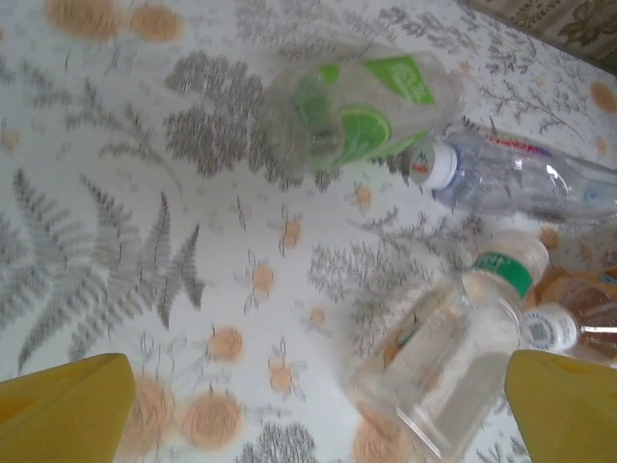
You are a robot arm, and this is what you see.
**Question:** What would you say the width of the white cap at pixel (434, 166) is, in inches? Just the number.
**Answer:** 1.3

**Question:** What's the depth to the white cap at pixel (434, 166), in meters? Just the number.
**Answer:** 0.247

